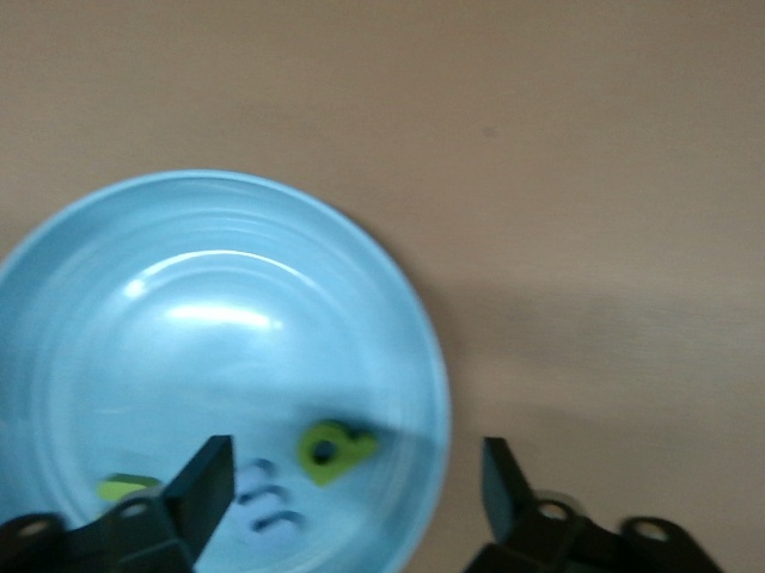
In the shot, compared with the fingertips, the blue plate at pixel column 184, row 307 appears higher.
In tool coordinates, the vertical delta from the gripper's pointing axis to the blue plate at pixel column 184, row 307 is 51mm up.
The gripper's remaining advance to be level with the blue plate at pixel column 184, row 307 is 47mm.
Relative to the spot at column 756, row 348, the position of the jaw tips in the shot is lower.
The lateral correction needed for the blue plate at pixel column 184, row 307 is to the left.
